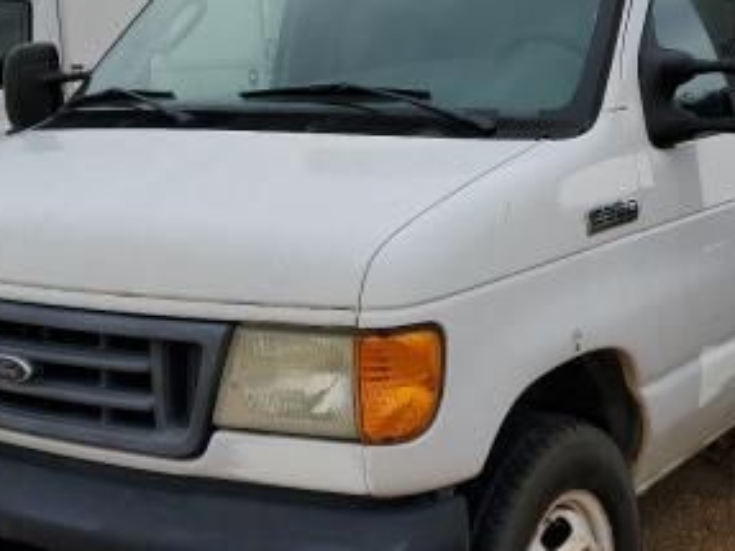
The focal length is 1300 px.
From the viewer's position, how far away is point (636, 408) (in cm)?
344

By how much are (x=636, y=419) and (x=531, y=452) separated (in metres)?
0.61

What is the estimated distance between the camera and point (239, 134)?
328 cm

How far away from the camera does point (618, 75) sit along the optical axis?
3268 millimetres

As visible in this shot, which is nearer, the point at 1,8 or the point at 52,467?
the point at 52,467

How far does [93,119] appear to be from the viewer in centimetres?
373

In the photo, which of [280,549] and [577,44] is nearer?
[280,549]

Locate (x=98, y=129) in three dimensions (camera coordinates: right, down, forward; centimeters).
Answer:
(-75, -41, 363)

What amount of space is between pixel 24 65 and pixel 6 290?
1.54 meters

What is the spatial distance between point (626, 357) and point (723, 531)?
1.57m

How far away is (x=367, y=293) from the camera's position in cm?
253

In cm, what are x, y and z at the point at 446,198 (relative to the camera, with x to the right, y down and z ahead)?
(17, -16, 271)

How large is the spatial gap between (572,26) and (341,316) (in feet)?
4.10

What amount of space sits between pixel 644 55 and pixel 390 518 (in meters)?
1.44

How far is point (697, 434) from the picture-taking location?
3.81 m

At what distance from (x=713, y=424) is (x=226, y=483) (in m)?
1.76

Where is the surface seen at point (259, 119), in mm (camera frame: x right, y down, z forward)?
(-279, -407, 3364)

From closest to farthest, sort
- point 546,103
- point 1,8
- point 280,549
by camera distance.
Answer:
1. point 280,549
2. point 546,103
3. point 1,8

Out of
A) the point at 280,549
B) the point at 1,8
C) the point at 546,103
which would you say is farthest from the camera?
the point at 1,8

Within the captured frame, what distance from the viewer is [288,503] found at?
8.79 ft

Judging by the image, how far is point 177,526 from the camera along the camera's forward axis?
105 inches

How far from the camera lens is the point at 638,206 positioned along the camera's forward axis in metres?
3.29

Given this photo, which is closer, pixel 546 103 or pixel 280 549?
pixel 280 549
